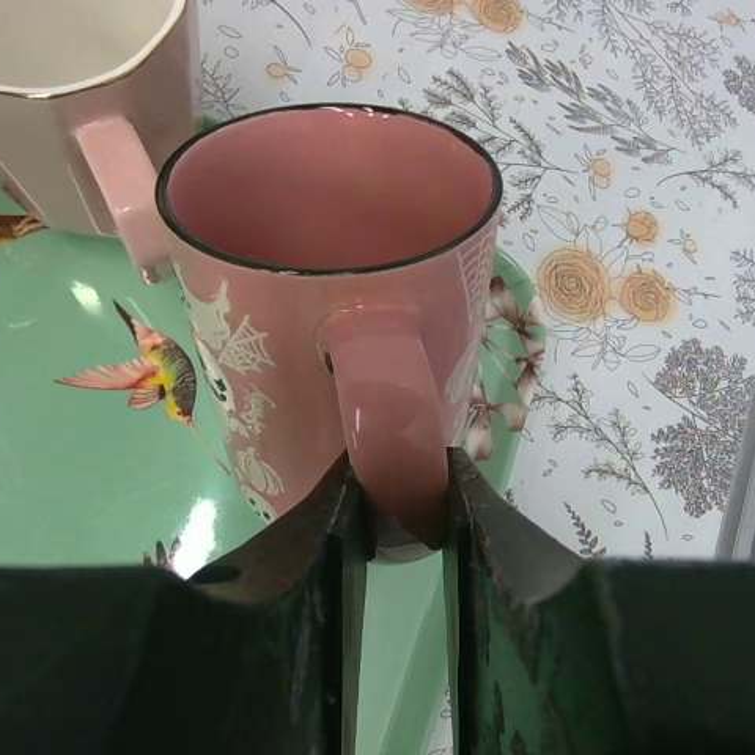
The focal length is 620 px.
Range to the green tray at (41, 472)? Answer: 9.1in
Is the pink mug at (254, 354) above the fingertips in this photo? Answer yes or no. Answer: Yes
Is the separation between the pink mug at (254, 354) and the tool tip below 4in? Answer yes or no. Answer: Yes
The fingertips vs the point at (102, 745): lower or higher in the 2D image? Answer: Higher
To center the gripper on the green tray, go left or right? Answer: Left
